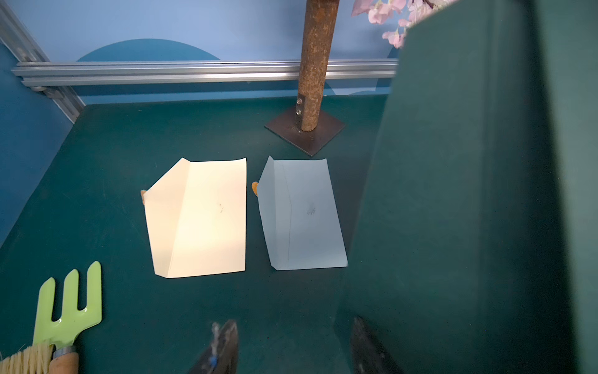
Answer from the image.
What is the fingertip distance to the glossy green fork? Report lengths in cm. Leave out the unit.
34.6
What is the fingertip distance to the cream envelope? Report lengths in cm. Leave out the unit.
29.9
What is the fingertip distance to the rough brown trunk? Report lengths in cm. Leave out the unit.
38.1
